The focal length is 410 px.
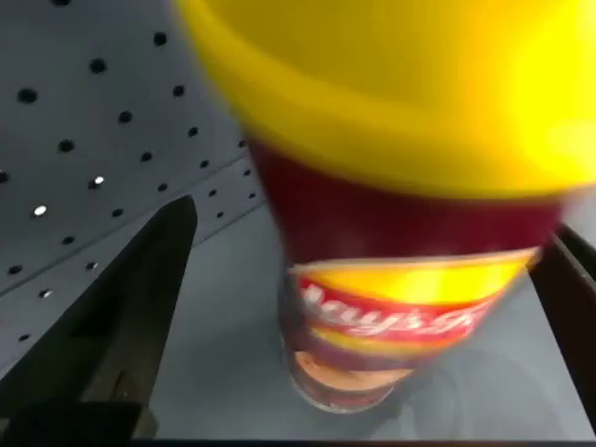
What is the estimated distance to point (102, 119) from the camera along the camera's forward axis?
0.189 m

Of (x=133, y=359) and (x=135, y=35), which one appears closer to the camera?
(x=133, y=359)

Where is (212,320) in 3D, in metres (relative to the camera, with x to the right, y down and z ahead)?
(-0.050, 0.059, 0.244)

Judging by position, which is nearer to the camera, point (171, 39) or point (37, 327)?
point (171, 39)

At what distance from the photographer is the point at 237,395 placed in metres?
0.219

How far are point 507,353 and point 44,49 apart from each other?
0.262m

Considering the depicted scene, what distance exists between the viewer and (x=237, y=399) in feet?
0.715

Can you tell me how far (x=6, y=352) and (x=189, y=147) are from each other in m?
0.154

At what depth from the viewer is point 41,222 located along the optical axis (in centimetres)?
20.2

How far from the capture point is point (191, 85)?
0.205 meters

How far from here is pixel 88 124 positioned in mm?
187

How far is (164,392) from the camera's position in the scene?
0.732ft

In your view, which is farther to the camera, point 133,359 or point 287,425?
point 287,425

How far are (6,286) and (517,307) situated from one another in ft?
0.918

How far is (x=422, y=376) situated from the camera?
0.707 ft

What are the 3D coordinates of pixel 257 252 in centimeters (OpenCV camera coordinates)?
(-2.5, 2.0, 26.7)

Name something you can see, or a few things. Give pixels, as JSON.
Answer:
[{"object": "can", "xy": [401, 309]}]

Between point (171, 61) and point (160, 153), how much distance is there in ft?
0.160
